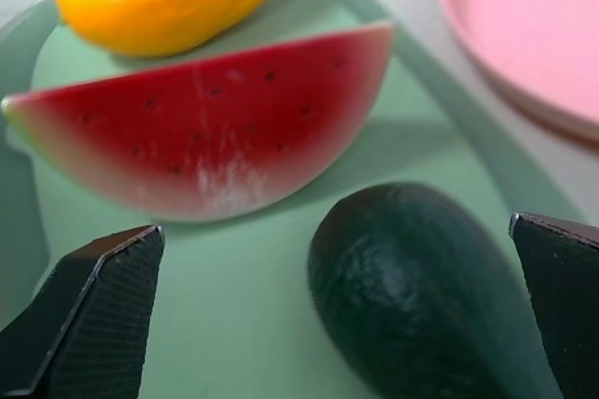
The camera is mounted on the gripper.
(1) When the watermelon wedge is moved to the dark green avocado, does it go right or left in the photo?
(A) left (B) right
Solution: (B) right
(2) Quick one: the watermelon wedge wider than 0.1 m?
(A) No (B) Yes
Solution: (A) No
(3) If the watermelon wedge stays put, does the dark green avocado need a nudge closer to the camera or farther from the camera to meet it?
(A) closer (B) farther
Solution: (B) farther
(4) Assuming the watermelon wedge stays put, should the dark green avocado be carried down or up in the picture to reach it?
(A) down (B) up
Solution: (B) up
